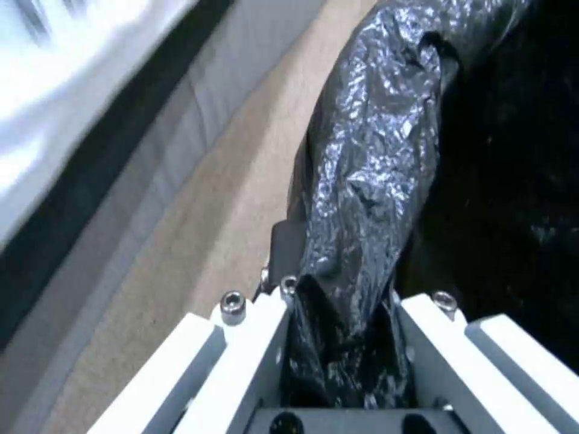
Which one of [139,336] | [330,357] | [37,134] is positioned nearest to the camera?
[330,357]

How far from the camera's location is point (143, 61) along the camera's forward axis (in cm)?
33.9

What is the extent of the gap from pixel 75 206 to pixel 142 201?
0.20 meters

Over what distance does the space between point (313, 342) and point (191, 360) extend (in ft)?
0.13

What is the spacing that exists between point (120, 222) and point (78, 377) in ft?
0.59

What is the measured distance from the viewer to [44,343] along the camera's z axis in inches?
15.11

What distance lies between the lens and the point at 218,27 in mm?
520

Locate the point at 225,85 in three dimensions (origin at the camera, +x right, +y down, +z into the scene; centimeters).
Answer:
(-12.9, -19.9, 59.2)

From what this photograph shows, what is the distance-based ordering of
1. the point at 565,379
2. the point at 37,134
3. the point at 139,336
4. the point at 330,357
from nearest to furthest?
the point at 565,379
the point at 330,357
the point at 37,134
the point at 139,336

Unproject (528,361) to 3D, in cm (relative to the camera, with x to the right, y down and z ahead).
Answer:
(5.4, 2.5, 6.6)

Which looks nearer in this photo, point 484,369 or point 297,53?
point 484,369

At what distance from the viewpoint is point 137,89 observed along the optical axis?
0.35m

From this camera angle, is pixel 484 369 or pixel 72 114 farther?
pixel 72 114

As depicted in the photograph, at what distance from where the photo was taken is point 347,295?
92mm

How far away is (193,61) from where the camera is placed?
1.490 ft

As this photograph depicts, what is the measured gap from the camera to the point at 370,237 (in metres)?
0.10

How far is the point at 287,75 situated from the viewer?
70.2 cm

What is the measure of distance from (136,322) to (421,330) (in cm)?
48.3

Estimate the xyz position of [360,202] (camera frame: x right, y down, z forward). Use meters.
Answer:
(0.024, -0.003, 0.097)

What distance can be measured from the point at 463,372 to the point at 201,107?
560 mm

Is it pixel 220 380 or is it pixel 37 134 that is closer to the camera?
pixel 220 380

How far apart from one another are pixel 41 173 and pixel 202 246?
28.9 centimetres

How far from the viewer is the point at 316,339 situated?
0.09 metres
